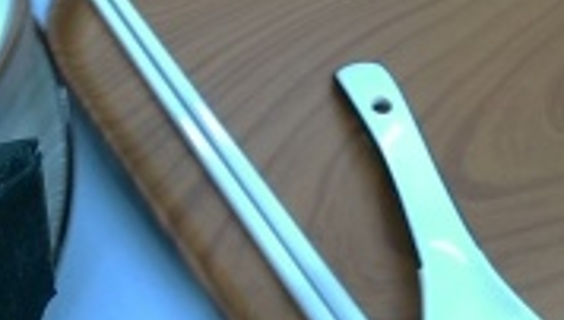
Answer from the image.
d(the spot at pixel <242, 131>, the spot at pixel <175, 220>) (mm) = 34
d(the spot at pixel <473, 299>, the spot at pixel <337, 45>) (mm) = 90
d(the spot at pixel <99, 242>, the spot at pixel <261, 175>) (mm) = 48
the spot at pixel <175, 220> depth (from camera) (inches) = 7.4
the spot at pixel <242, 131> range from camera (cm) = 20.3
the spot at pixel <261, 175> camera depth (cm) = 19.8
